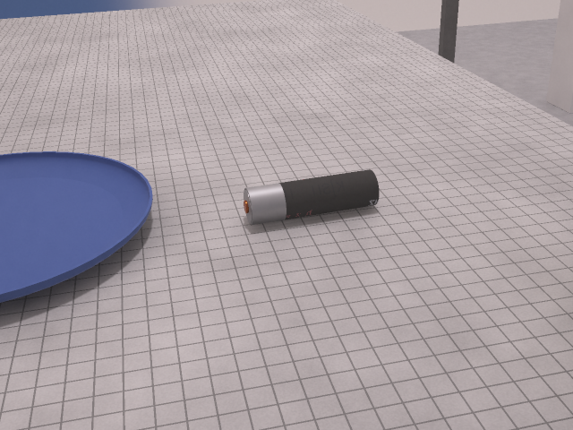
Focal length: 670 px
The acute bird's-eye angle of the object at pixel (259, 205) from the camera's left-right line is 16°.
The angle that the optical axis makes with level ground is 27°.
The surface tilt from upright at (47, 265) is 90°.
